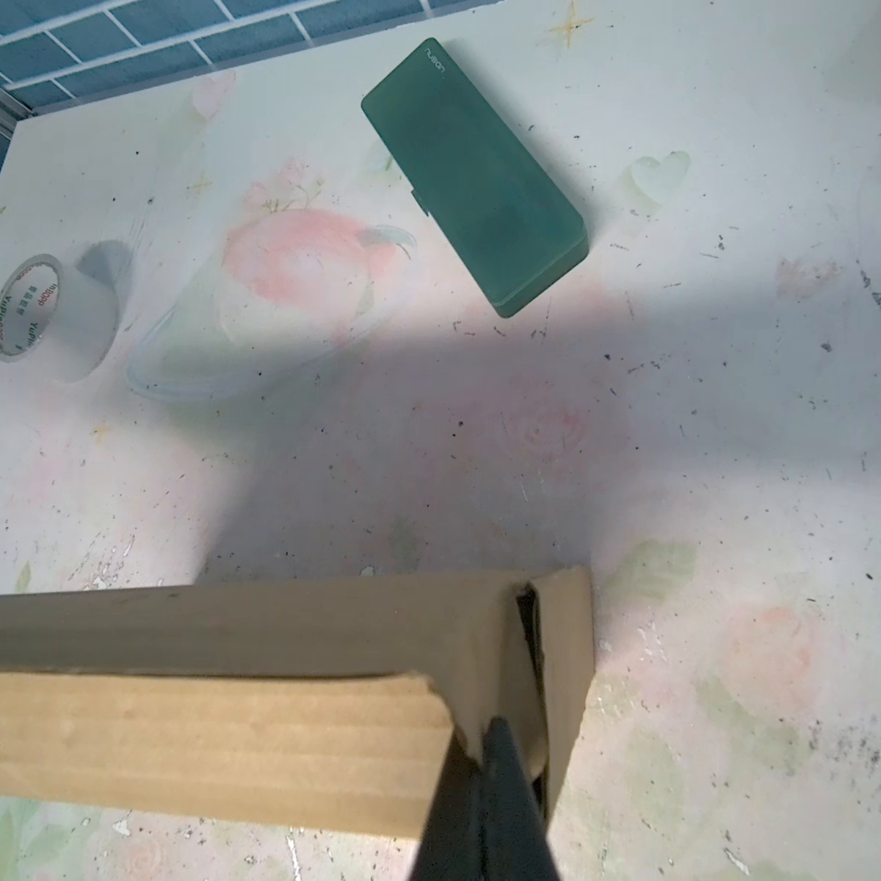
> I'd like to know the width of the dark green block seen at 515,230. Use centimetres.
about 7.0 cm
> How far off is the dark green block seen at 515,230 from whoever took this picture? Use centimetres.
about 29.9 cm
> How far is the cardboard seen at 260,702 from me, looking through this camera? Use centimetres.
about 8.8 cm
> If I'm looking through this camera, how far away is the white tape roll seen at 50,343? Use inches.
about 16.0 in
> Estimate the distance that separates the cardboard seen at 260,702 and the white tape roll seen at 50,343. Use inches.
about 18.3 in
